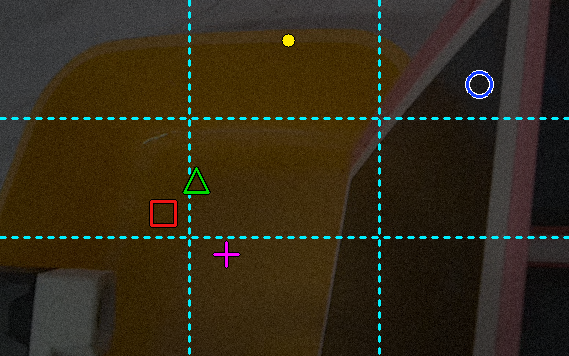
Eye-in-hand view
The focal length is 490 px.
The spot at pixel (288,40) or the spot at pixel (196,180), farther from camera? the spot at pixel (196,180)
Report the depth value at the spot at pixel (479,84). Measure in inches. approx. 5.2 in
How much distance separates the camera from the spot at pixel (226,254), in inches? approx. 12.8 in
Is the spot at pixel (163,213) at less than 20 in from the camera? yes
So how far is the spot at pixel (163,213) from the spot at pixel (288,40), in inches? approx. 5.7 in
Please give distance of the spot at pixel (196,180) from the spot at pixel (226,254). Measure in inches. approx. 2.3 in
